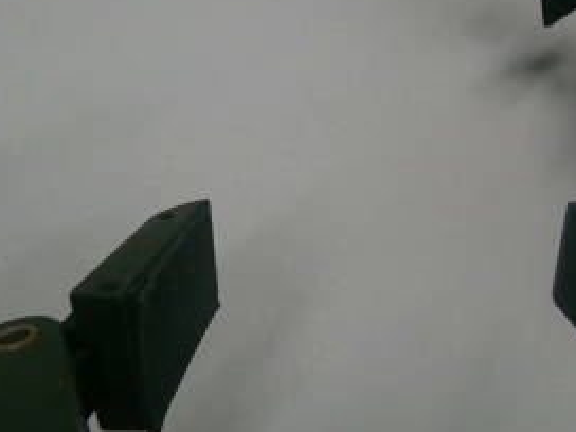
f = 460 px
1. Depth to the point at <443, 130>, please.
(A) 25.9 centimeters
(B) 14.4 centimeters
A
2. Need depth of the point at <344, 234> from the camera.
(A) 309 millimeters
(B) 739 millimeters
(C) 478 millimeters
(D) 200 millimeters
D
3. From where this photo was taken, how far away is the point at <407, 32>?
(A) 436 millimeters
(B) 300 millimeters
B
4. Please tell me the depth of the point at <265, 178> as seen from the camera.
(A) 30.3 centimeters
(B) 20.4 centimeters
B
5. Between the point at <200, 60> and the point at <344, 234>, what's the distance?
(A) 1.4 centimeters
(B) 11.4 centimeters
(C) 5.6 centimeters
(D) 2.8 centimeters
B
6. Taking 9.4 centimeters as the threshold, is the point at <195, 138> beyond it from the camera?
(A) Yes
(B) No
A
